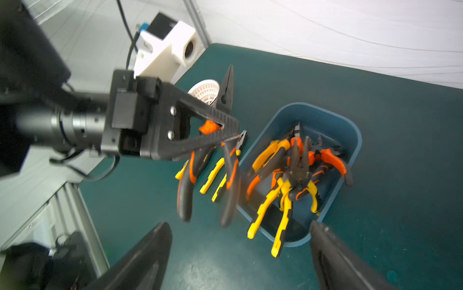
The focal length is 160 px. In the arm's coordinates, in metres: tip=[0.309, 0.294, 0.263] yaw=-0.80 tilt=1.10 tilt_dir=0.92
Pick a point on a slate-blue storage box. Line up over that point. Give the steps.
Slate-blue storage box: pixel (333, 120)
Going straight down, the gripper lands at: (271, 252)
Gap right in the image ~ 0.143 m
Gap up in the image ~ 0.200 m
Image right, in the arm's axes = (cos(yaw), sin(yaw)) = (cos(-0.80), sin(-0.80)) = (0.697, -0.717)
Image up, in the arm's axes = (-sin(yaw), cos(yaw)) = (0.717, 0.697)
Move = gap right * image right + gap up * image up = 0.143 * (0.697, -0.717) + 0.200 * (0.717, 0.697) = (0.243, 0.037) m
Target = tip + move = (0.309, 0.294) + (0.243, 0.037) = (0.552, 0.331) m
Distance to move = sqrt(0.243**2 + 0.037**2) = 0.246 m
Lined up already (within 0.02 m)? 0.246 >= 0.02, so no
